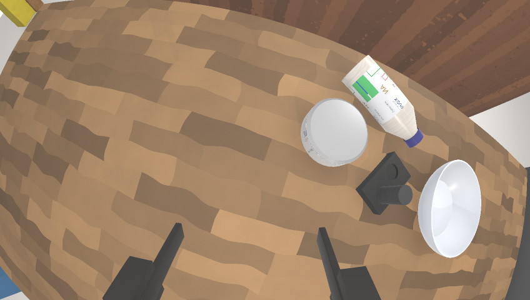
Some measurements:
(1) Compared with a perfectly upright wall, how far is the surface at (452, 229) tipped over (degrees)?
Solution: 39
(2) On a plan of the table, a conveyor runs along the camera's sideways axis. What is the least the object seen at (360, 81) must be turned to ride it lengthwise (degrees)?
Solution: 48
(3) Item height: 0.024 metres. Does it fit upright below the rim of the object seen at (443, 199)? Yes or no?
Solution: Yes
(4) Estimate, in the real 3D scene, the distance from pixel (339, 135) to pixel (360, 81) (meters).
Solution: 0.082
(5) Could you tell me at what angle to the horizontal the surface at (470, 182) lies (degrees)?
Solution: 78
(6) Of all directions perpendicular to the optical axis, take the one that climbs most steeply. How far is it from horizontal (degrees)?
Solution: 12
